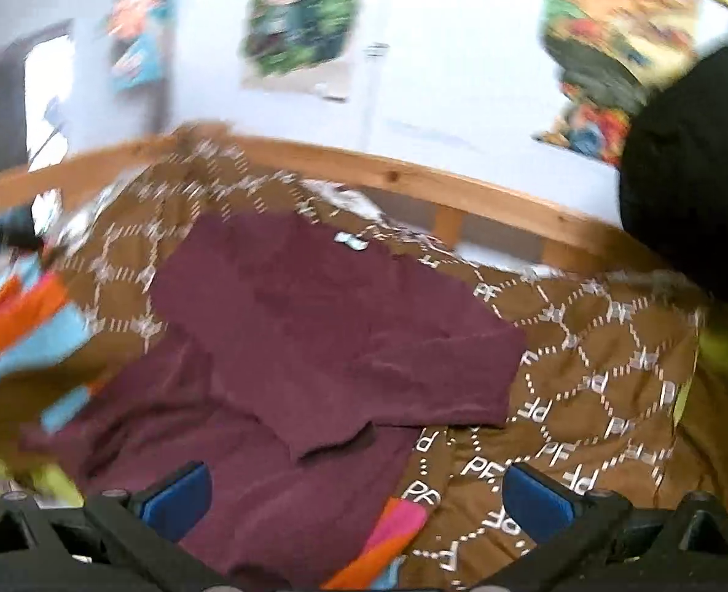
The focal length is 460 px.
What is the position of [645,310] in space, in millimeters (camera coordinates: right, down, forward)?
(346, 7, 486)

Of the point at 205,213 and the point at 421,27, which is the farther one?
the point at 421,27

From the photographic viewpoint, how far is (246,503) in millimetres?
308

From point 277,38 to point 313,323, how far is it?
62.4cm

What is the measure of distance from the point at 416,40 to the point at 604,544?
82.8 centimetres

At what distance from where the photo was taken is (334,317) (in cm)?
56.9

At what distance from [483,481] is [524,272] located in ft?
1.202

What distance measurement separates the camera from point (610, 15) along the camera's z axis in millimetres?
563

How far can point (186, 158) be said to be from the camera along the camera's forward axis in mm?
675

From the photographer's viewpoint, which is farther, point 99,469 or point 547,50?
point 547,50

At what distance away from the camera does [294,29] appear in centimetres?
79.2

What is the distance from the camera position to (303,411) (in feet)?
1.378

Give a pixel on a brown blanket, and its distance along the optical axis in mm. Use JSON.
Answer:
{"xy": [598, 359], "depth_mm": 465}

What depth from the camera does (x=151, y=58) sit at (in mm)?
811

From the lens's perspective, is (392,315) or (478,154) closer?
(392,315)

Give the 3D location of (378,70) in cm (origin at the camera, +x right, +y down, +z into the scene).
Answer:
(2.7, -41.7, 76.8)

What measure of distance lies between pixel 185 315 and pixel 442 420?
33.1 cm

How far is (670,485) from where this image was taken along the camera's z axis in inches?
12.60

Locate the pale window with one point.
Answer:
(45, 108)
